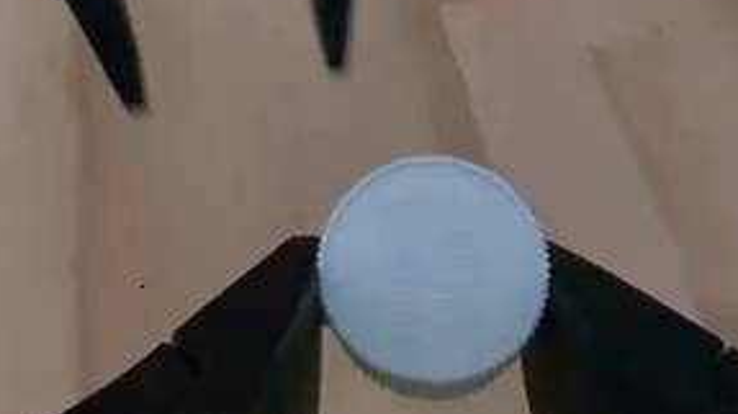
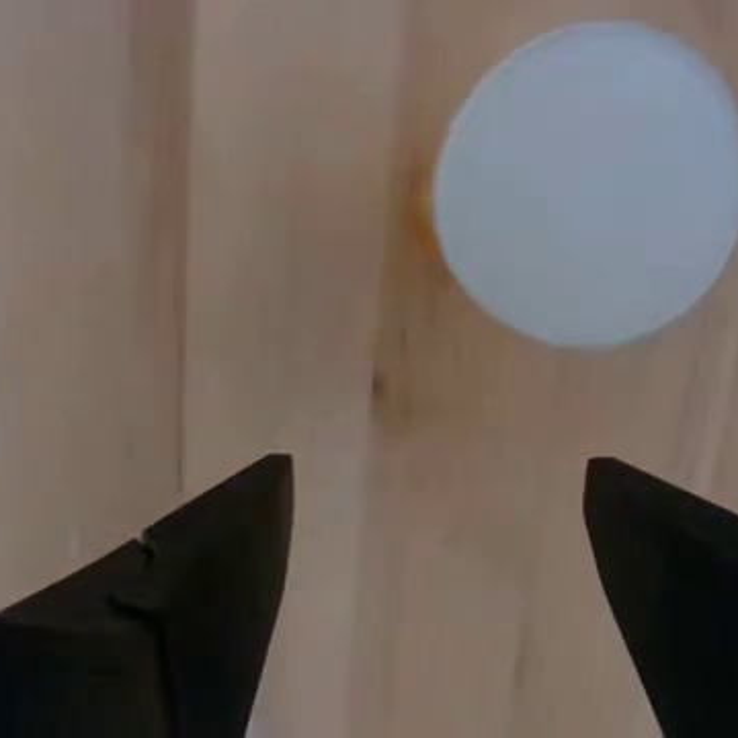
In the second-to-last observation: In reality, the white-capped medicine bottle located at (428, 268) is 0.03 m wide.
